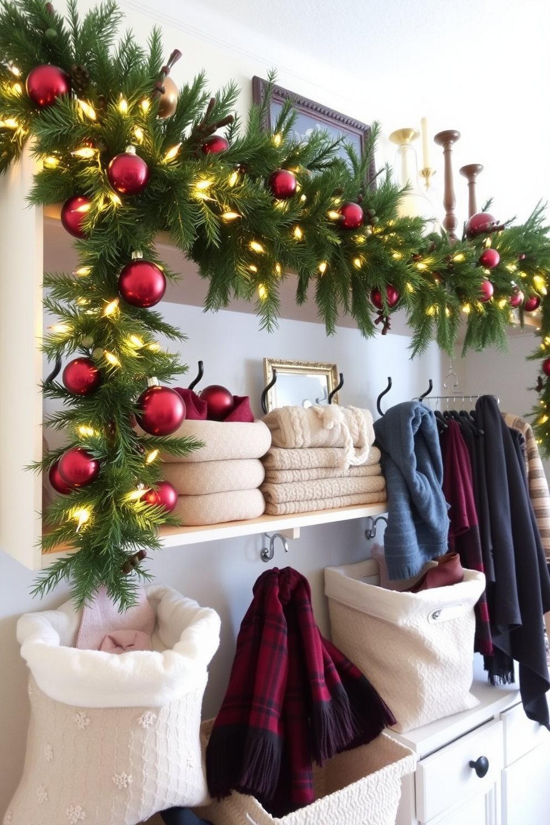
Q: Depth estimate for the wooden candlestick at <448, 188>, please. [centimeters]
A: Approximately 191.4 cm.
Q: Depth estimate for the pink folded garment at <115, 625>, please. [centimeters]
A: Approximately 138.5 cm.
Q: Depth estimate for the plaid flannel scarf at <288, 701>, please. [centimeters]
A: Approximately 141.6 cm.
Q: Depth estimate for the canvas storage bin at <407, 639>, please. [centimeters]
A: Approximately 153.8 cm.
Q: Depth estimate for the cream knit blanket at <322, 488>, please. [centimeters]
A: Approximately 145.8 cm.
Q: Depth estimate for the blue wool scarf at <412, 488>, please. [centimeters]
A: Approximately 153.9 cm.
